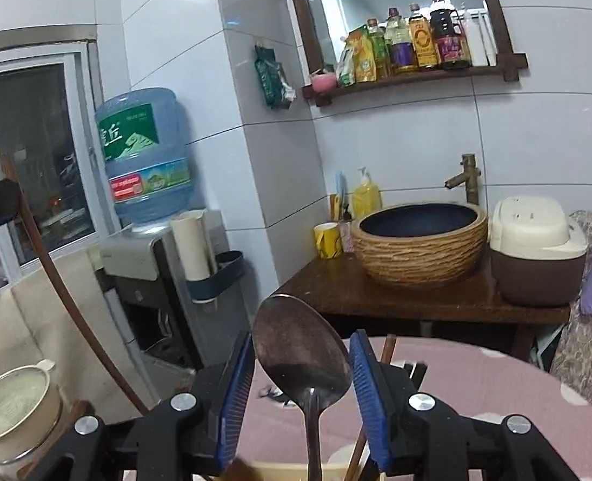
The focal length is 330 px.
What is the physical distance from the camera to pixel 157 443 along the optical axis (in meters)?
0.060

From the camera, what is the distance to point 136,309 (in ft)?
3.303

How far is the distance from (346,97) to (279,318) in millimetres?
1131

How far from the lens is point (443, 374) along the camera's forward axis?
482 mm

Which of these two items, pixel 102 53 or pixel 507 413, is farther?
pixel 102 53

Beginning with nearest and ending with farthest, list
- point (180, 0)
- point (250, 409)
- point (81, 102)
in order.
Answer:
point (250, 409) < point (180, 0) < point (81, 102)

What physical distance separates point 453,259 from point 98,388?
1.154 meters

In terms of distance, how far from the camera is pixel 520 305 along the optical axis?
59.0 cm

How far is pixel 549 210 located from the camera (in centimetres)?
56.6

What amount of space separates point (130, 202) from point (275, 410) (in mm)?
677

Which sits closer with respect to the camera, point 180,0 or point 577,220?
point 577,220

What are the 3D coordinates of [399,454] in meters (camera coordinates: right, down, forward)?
(0.024, 0.049, 0.062)

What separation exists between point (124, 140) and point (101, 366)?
736 mm

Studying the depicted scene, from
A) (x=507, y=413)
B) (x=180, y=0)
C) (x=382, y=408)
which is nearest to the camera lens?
(x=382, y=408)

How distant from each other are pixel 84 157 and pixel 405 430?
47.40 inches

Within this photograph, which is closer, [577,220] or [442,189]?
[577,220]

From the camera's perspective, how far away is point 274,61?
94.1 cm

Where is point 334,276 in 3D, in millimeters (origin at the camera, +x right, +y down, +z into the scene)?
(114, 106, 980)

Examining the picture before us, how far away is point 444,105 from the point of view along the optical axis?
93.7cm

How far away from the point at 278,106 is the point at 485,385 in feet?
2.954

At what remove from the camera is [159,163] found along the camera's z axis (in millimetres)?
848

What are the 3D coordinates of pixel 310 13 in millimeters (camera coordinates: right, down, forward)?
(47, -834, 1015)

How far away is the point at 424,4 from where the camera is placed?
2.757 feet
